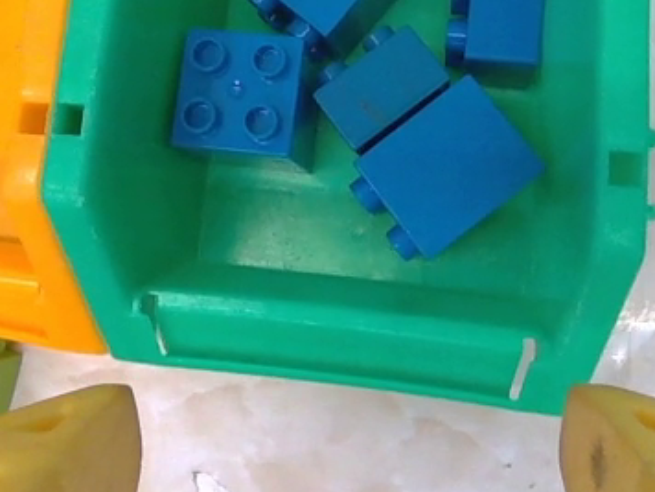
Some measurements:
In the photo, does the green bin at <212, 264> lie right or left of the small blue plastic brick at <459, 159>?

Left.

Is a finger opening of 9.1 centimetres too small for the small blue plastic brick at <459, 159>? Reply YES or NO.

NO.

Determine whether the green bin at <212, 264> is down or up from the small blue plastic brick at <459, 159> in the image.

Down.

